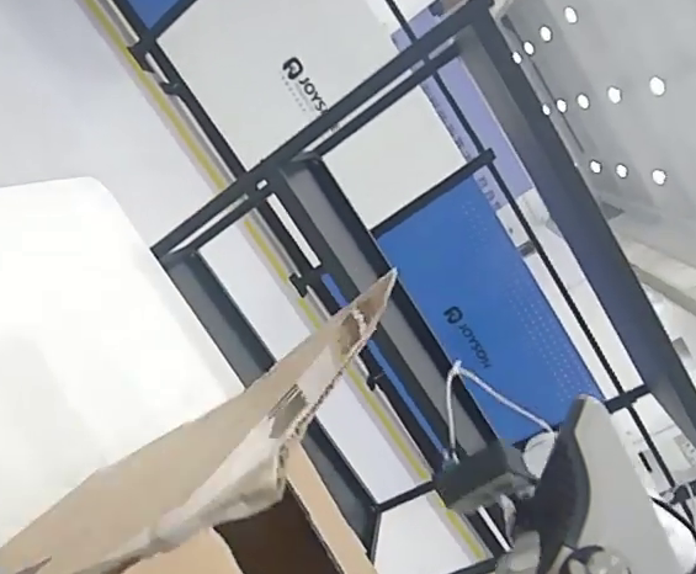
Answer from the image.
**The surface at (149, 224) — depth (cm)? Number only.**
216.7

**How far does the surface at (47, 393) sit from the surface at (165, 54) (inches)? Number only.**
117.3

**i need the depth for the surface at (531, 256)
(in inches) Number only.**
125.2

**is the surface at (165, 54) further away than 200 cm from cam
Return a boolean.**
True

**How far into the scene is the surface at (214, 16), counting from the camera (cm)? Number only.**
297.3

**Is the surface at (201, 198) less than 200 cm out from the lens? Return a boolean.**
False

